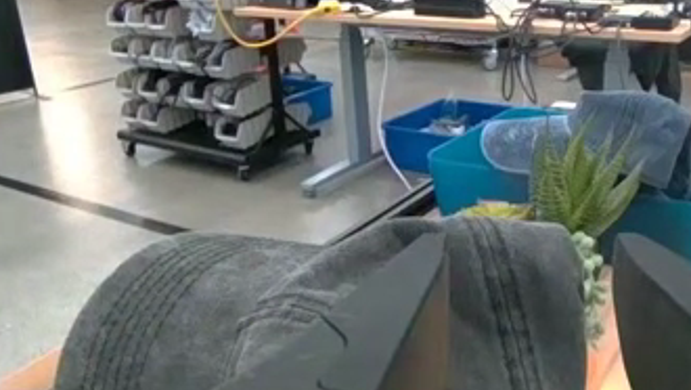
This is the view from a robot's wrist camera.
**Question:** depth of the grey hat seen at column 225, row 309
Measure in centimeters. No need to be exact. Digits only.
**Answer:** 29

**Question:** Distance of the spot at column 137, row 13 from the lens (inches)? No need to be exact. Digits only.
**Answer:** 132

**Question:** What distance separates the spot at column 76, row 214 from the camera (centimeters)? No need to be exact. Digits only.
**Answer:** 304

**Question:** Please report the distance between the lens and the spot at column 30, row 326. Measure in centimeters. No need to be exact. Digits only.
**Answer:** 225

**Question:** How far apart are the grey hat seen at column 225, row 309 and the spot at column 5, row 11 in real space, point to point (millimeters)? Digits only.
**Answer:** 5056

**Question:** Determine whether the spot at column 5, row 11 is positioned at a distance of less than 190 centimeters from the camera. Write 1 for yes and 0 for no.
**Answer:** 0

